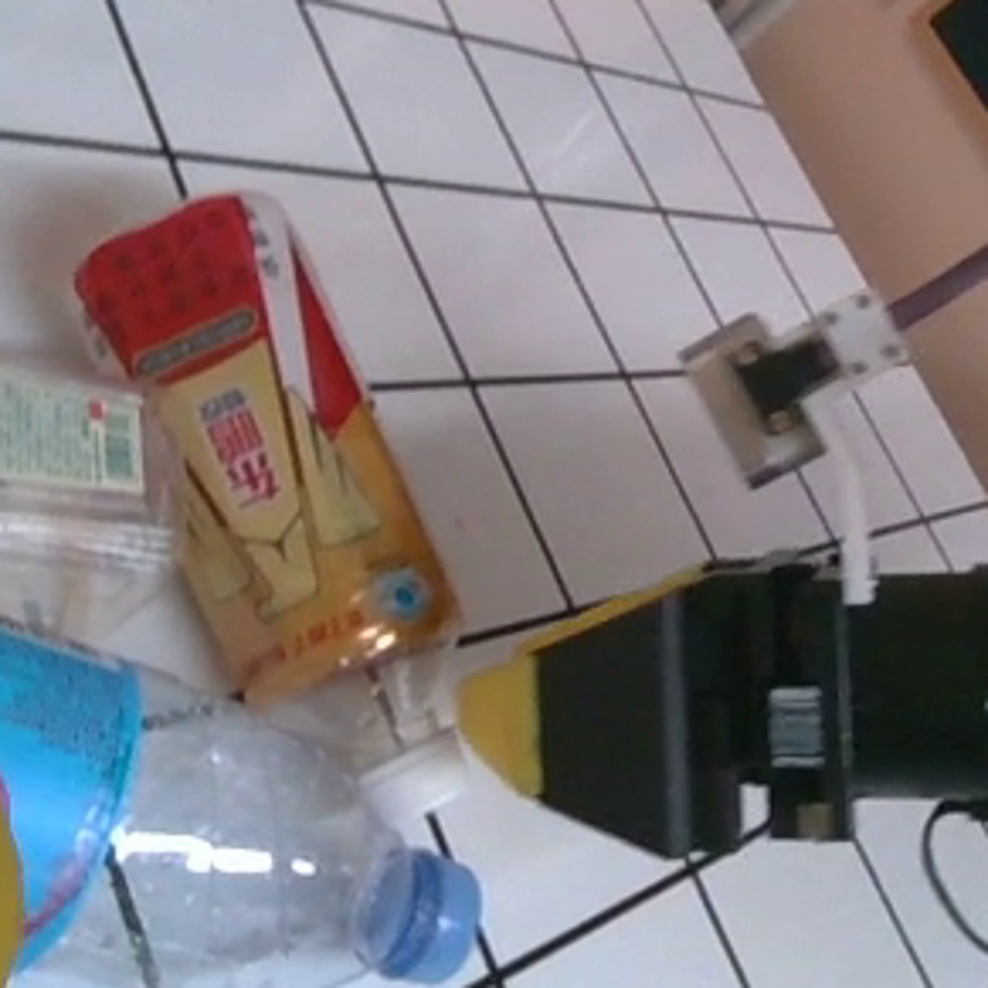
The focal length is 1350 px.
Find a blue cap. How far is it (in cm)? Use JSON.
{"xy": [426, 901], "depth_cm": 34.1}
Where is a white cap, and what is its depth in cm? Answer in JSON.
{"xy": [426, 775], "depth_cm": 35.9}
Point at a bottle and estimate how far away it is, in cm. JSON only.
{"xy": [205, 857], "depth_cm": 30.3}
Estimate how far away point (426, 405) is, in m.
0.51
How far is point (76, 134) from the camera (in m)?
0.46
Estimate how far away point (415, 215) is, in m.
0.57
